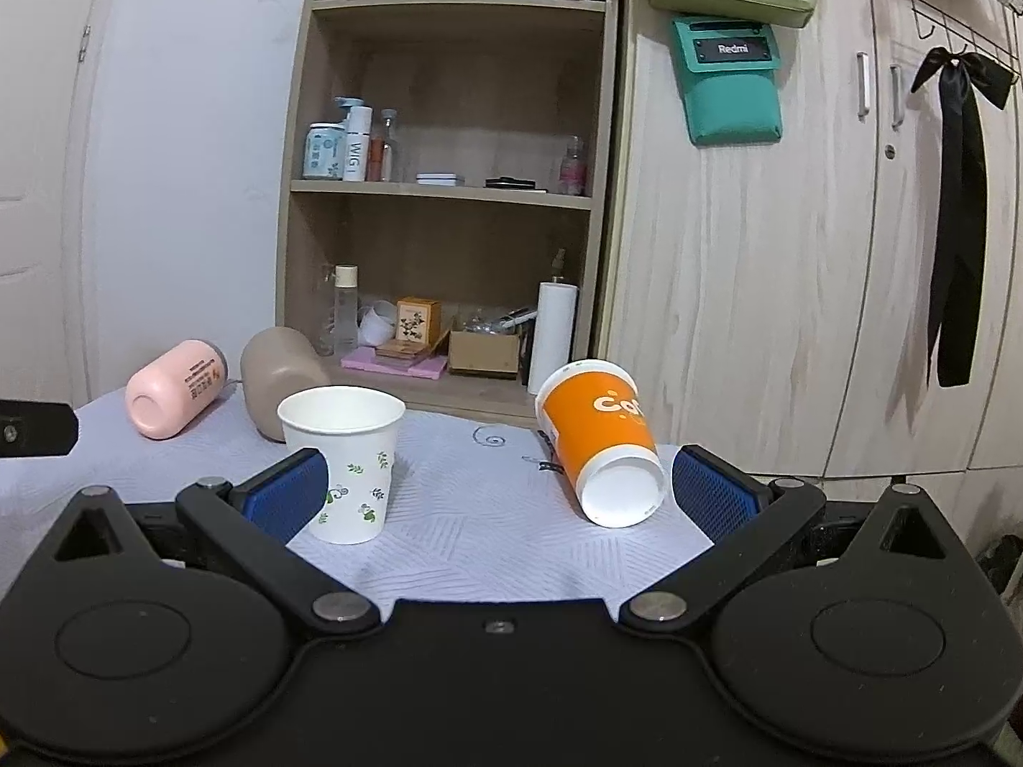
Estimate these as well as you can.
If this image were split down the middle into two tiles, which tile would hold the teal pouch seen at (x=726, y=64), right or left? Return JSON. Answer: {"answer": "right"}
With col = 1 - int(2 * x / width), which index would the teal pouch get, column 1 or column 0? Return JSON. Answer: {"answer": "column 0"}
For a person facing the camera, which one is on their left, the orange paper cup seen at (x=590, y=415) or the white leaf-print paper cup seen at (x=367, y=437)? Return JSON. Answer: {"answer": "the orange paper cup"}
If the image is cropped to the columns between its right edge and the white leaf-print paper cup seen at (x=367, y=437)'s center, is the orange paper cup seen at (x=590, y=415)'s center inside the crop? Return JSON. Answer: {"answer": "yes"}
